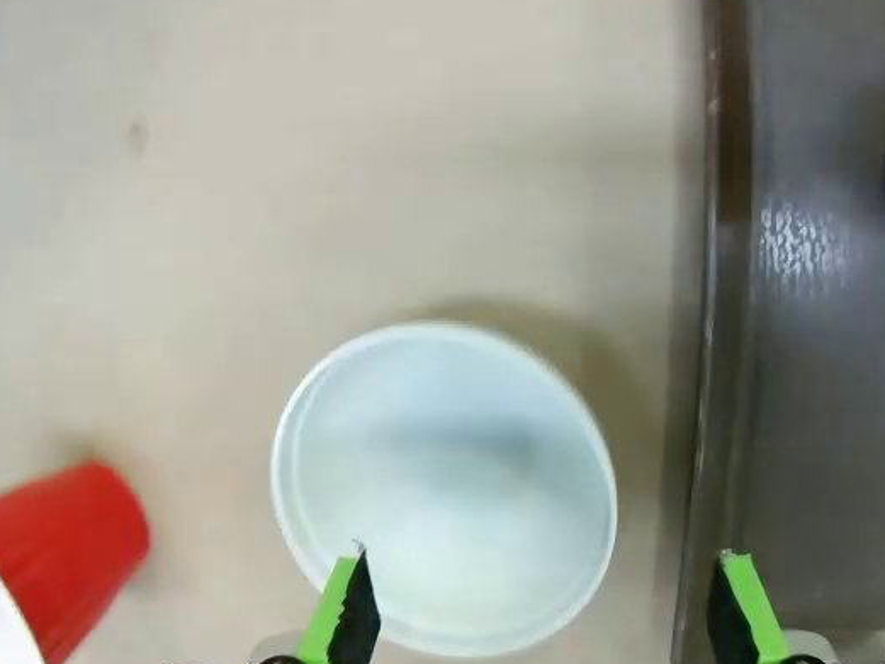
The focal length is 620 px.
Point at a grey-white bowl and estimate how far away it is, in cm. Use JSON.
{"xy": [444, 489], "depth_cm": 23.8}
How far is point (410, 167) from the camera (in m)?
0.203
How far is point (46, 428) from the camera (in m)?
0.268
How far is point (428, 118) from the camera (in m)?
0.197
